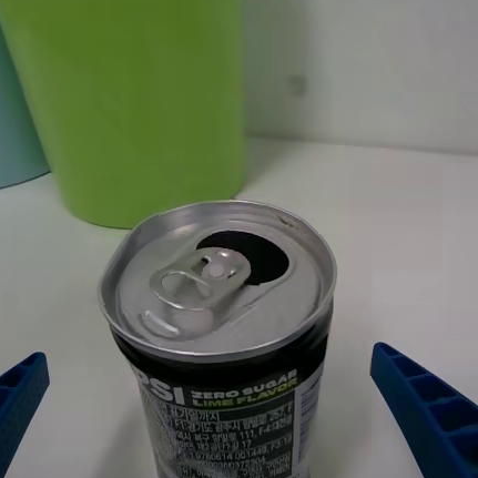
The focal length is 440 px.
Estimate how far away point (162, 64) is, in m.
0.235
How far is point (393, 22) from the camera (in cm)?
31.0
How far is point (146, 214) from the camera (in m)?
0.284
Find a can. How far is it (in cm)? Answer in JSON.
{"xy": [225, 336], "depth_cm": 8.1}
